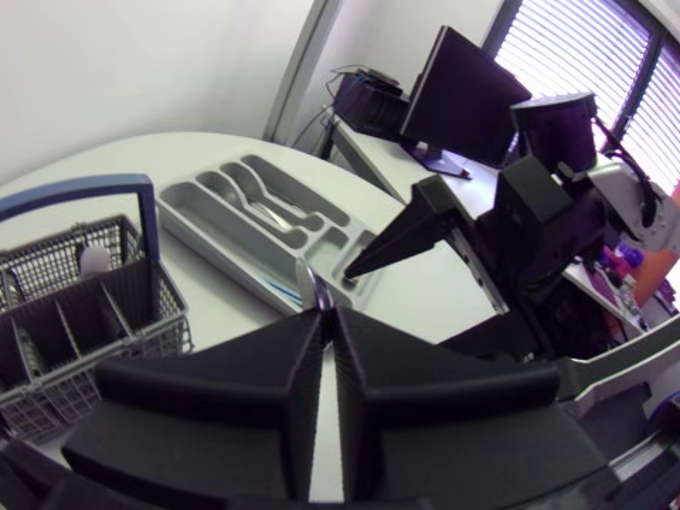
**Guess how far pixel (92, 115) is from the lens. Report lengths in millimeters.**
486

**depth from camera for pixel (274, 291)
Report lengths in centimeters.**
40.5

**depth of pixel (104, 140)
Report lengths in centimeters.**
55.7

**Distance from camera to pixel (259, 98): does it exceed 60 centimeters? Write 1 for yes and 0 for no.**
1

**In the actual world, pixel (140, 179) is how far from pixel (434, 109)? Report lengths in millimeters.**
1107

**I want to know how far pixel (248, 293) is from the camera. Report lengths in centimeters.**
44.2

